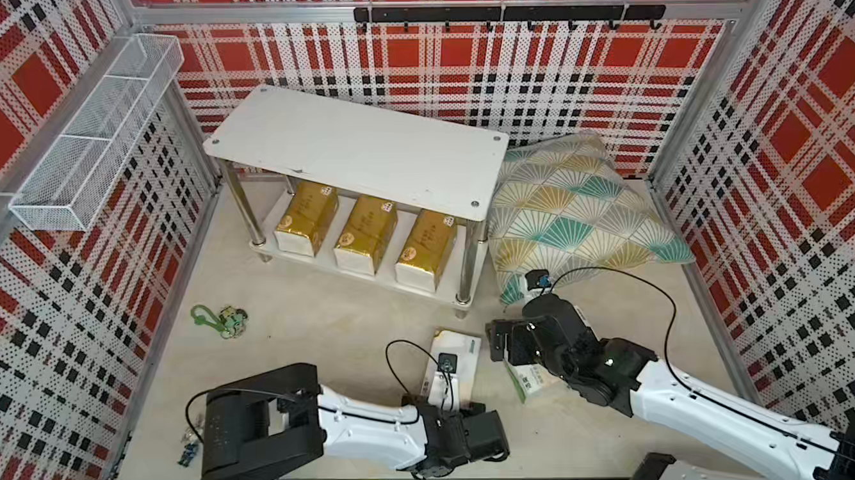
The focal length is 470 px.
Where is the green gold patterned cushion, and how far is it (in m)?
(563, 205), 0.953 m
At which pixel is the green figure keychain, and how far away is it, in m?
(230, 322), 0.954 m
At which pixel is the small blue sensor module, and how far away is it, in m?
(191, 436), 0.479 m
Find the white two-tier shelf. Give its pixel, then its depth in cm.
(398, 201), 74.3 cm
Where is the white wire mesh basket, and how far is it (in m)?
(66, 192), 0.694 m
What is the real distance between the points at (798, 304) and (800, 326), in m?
0.039
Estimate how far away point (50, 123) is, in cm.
71.9
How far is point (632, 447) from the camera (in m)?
0.821
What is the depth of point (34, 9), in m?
0.702
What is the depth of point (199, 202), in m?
1.242
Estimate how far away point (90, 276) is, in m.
0.817
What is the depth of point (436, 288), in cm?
93.2
